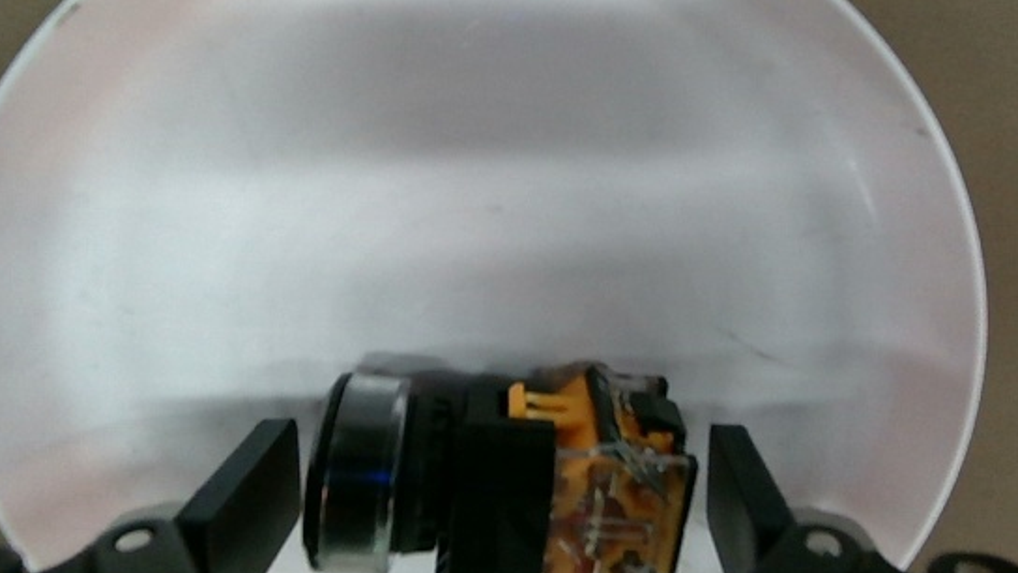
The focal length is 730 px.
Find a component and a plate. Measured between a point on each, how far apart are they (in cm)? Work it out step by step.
Component: pixel (547, 482), depth: about 12.6 cm
Plate: pixel (461, 107), depth: about 13.4 cm
Gap across the image: about 6.8 cm
Depth gap = 13.4 - 12.6 = 0.8 cm
Total distance = sqrt(gap across the image^2 + depth gap^2) = sqrt(6.8^2 + 0.8^2) = 6.8 cm
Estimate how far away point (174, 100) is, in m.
0.13
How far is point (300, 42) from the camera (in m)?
0.13
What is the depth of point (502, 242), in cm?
14.1
